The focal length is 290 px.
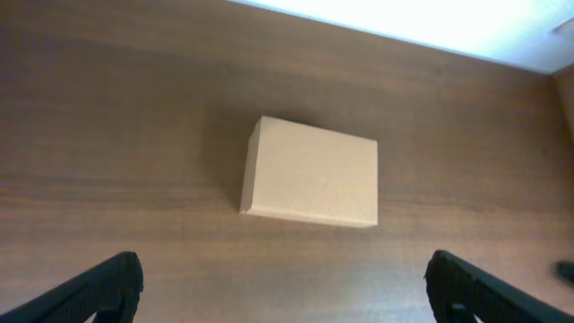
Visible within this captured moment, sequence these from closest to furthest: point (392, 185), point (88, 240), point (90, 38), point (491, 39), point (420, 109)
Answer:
point (88, 240), point (90, 38), point (392, 185), point (420, 109), point (491, 39)

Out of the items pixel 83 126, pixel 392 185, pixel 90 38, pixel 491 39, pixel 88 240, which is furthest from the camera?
pixel 491 39

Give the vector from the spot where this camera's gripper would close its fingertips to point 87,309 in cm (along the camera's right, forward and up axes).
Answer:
(-4.8, -2.5, -0.2)

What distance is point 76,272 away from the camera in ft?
1.281

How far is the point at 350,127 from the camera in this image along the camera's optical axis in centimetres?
59.7

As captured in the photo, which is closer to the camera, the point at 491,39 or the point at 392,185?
the point at 392,185

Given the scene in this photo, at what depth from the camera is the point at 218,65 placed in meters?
0.540

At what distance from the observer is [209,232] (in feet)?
1.503

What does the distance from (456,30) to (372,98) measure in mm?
282

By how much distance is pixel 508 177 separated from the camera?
27.88 inches

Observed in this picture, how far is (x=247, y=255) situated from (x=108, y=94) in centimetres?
34.1

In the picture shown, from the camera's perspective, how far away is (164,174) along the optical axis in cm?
46.0

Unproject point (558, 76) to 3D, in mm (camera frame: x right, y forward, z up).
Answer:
(825, 880, 261)

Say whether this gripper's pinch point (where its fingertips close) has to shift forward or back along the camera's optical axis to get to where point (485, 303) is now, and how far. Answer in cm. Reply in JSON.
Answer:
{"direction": "back", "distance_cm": 2.7}

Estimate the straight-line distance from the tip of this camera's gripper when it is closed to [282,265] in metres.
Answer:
0.409

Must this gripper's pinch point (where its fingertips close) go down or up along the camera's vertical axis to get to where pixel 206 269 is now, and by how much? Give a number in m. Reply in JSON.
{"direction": "down", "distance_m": 0.130}

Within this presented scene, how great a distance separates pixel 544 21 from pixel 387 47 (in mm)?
357

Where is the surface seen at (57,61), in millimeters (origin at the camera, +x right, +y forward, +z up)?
(-363, 453, 159)

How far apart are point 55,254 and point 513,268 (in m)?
0.857

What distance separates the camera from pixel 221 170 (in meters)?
0.490

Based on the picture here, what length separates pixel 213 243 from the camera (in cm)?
45.5

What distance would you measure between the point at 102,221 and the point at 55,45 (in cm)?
29.3

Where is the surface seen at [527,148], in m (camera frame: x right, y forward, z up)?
(0.635, 0.763, 0.036)

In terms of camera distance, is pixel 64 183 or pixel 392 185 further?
pixel 392 185

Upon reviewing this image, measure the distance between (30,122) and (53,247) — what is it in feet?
0.606

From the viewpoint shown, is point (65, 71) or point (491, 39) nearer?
point (65, 71)

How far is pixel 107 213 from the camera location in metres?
0.420
